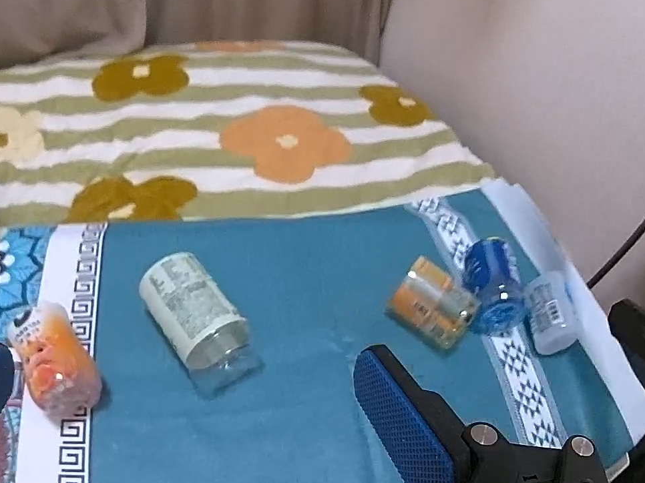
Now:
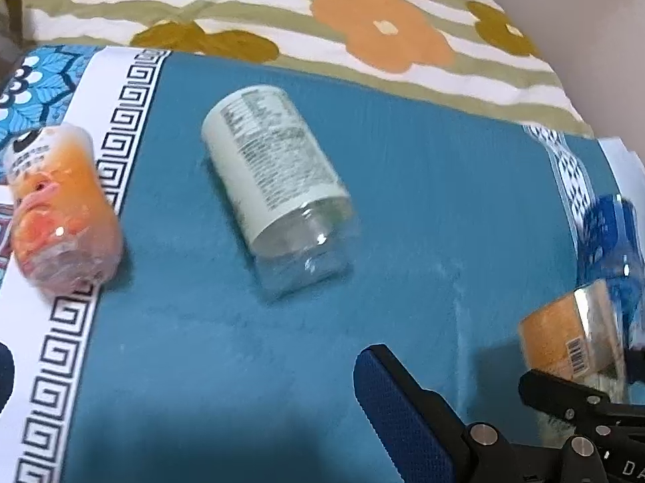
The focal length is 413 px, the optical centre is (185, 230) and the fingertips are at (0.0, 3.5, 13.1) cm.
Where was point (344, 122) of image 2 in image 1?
[242, 257]
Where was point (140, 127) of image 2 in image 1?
[96, 292]
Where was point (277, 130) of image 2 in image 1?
[187, 286]
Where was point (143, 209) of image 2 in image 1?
[109, 351]
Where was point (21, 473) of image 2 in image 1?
out of view
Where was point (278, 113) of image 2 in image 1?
[186, 272]
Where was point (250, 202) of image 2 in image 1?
[178, 336]
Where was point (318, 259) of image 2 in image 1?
[234, 363]
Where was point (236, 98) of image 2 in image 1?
[157, 267]
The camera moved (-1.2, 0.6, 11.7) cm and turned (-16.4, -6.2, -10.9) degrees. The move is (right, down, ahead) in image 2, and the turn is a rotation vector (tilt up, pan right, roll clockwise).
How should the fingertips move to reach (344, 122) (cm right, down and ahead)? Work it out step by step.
In image 1: (242, 257)
Lens distortion: too large to triangulate
Depth by eye: about 30.0 cm
Right of the camera: about 12.4 cm
Down from the camera: about -8.5 cm
From the fingertips = (right, down, depth) - fingertips = (12.4, -8.5, 30.0) - (0.0, 3.5, 13.1) = (12.4, -12.0, 16.9) cm
Would the fingertips close on that exact spot? no
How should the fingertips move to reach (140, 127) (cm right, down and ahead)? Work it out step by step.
In image 1: (96, 292)
Lens distortion: too large to triangulate
Depth by eye: about 29.4 cm
Right of the camera: about -3.3 cm
Down from the camera: about -7.5 cm
From the fingertips = (right, down, depth) - fingertips = (-3.3, -7.5, 29.4) - (0.0, 3.5, 13.1) = (-3.3, -11.0, 16.3) cm
Would the fingertips close on that exact spot? no
